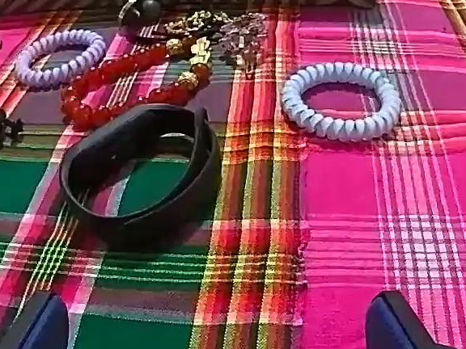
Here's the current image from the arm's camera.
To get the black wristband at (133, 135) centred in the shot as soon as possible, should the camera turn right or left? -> Left
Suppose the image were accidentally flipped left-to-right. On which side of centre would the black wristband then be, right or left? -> Right
